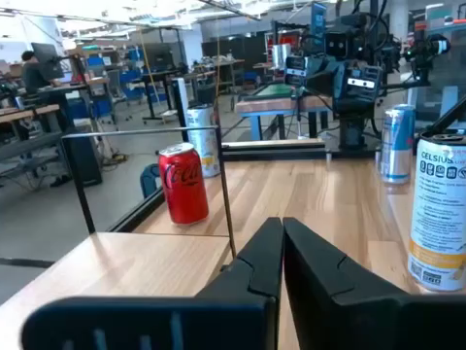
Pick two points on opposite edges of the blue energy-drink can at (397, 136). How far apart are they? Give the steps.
True span: about 14.2 cm
Edge pixels: (394, 183), (400, 104)
Span in the image = sqrt((400 - 394)^2 + (183 - 104)^2) = 79 px
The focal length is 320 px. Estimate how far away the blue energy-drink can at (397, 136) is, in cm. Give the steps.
Depth = focal length * true span / span in the image = 320 * 14.2 / 79 = 57.5 cm
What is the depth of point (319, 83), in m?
0.531
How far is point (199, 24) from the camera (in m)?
4.553
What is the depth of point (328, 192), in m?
0.568
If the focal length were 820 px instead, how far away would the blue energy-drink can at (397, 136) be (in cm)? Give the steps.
Depth = focal length * true span / span in the image = 820 * 14.2 / 79 = 147.4 cm
